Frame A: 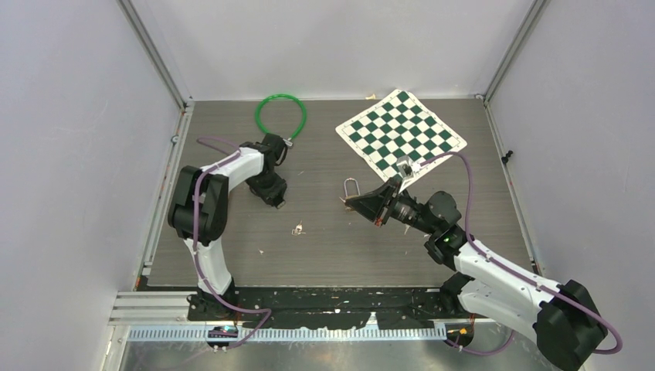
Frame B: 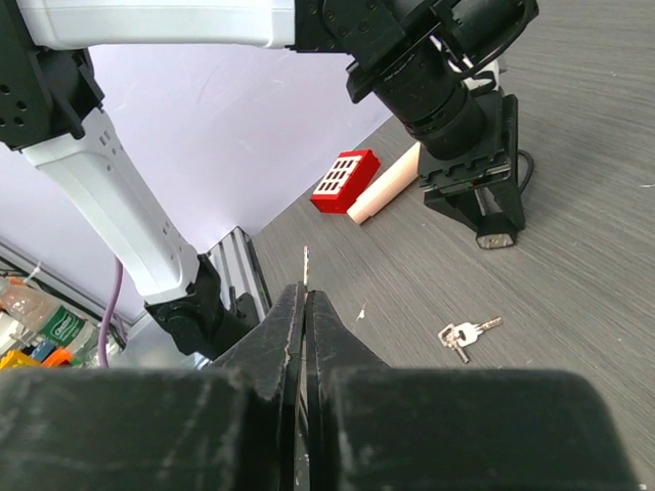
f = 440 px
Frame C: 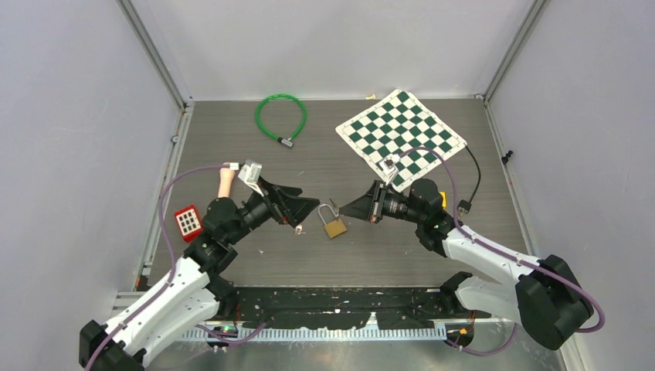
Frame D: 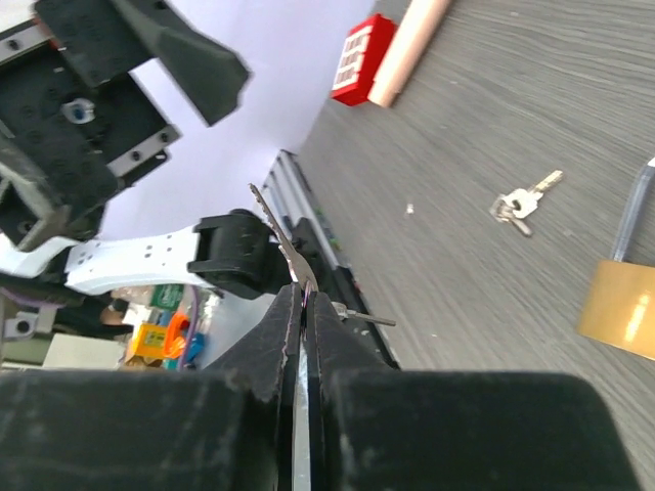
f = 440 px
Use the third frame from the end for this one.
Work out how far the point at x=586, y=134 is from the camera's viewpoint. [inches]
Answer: approx. 17.9in
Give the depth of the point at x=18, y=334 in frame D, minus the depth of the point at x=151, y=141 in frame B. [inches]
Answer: 4.4in
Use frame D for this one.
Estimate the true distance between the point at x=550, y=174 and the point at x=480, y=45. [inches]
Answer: approx. 6.6in
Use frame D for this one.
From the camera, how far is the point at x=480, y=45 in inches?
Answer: approx. 16.0in
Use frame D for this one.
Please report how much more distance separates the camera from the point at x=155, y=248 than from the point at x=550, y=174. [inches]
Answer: approx. 7.7in
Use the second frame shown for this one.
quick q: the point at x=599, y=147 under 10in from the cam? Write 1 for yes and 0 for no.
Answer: 0
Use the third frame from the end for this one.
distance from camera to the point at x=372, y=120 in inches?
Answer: approx. 31.9in
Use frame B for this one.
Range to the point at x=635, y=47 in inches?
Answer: approx. 19.3in
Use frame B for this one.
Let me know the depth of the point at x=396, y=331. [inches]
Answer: approx. 17.5in
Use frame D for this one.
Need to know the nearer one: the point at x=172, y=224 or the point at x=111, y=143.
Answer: the point at x=111, y=143
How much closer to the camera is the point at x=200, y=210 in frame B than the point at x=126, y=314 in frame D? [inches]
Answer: 22.5in
